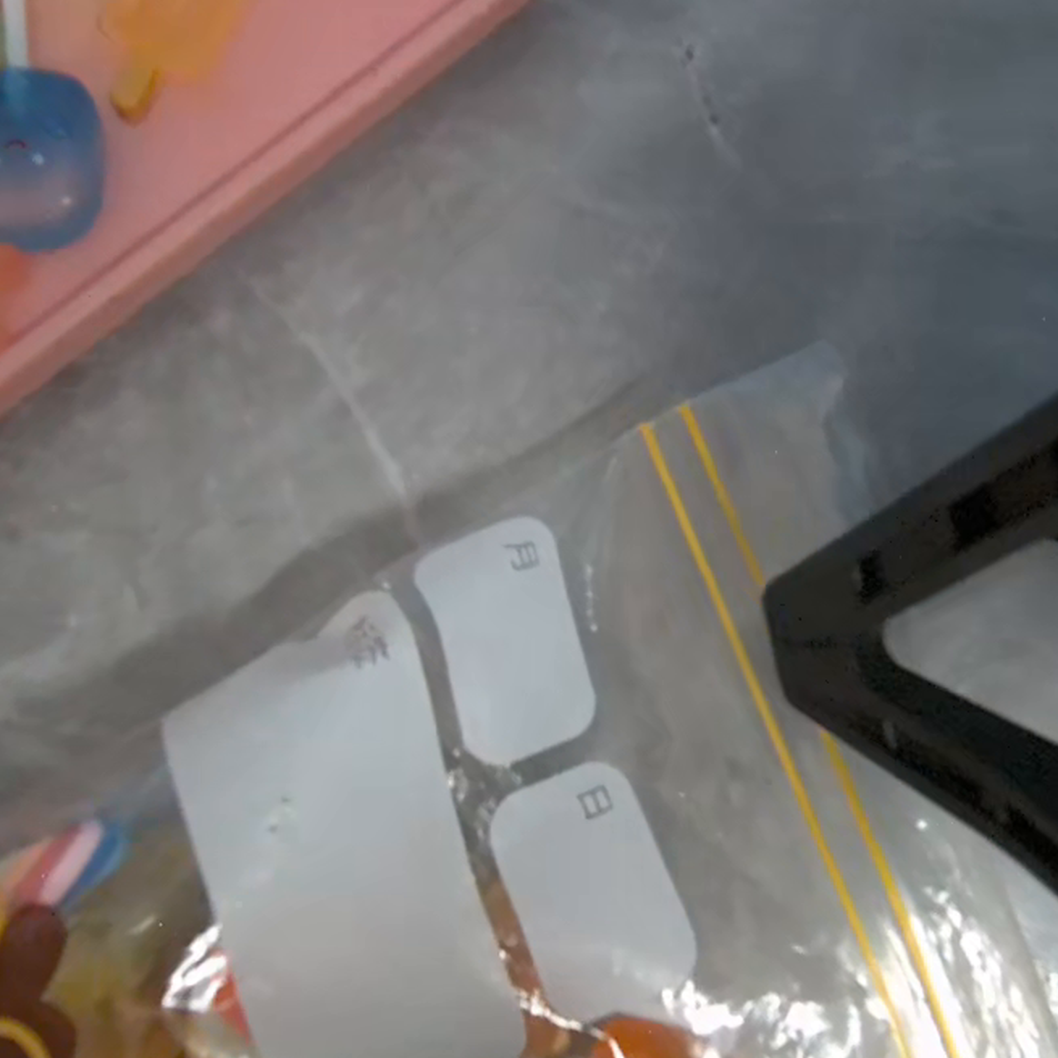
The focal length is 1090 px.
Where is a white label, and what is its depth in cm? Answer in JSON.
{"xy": [304, 751], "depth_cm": 12.2}
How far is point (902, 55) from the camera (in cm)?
17.0
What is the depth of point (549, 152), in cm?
16.1
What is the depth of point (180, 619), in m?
0.146
